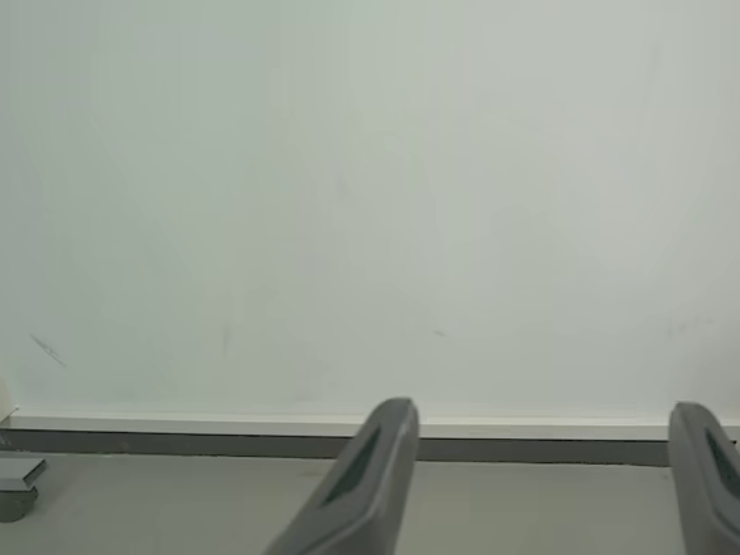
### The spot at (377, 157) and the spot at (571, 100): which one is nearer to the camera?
The spot at (571, 100)

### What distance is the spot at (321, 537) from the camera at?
8.1cm

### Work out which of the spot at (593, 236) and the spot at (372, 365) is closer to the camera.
The spot at (593, 236)

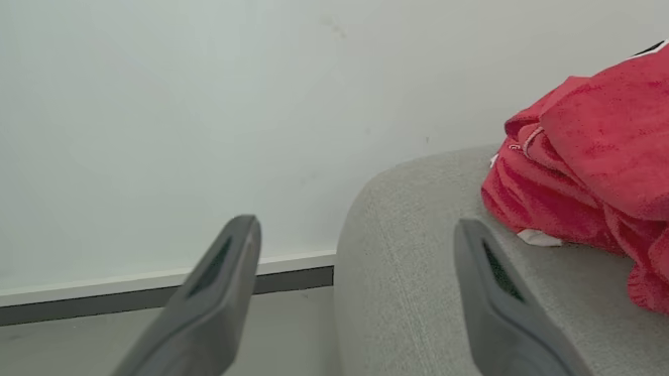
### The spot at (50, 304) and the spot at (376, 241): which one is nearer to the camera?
The spot at (376, 241)

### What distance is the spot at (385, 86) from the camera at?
69.4cm

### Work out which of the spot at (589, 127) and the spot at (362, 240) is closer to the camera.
The spot at (589, 127)

